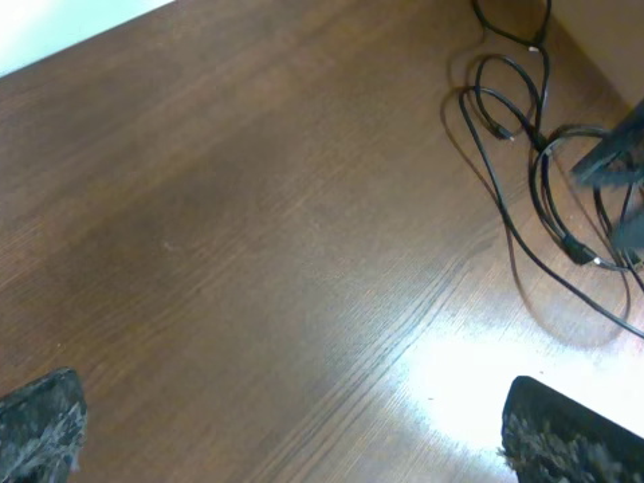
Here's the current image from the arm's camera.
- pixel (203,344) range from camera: 14.1 in
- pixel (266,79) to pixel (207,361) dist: 11.5 in
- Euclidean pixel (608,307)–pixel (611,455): 23.5 in
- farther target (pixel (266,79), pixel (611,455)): Pixel (266,79)
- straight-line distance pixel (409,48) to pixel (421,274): 11.6 in
